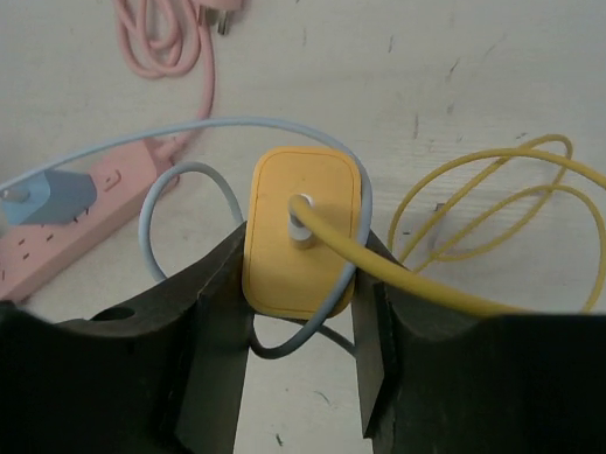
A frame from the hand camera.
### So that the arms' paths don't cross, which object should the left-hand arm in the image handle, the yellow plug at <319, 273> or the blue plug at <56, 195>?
The blue plug

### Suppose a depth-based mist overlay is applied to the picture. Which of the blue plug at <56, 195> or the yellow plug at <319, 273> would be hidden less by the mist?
The yellow plug

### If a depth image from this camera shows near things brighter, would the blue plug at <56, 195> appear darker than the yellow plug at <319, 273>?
Yes

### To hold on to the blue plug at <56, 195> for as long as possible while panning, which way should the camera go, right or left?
Left

